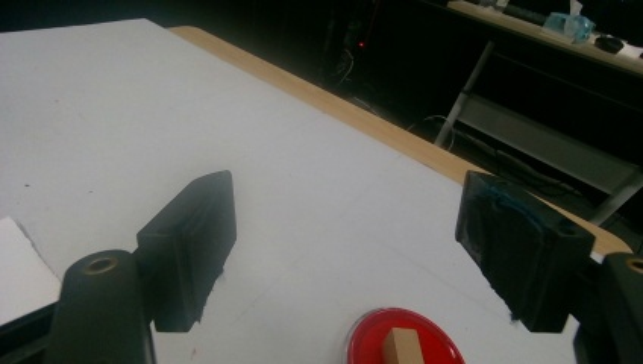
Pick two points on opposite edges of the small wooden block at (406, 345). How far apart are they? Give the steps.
True span ~ 2.0 cm
Edge pixels: (384, 345), (419, 345)
Span in pixels = 419 - 384 = 35 px
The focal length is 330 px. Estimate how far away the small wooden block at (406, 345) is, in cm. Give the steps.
Distance = focal length * true span / span in pixels = 330 * 2.0 / 35 = 18.9 cm
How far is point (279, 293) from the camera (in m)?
0.23
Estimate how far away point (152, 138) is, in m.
0.33
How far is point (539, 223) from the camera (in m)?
0.07
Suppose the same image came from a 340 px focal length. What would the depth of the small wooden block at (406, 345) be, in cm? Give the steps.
Distance = focal length * true span / span in pixels = 340 * 2.0 / 35 = 19.4 cm
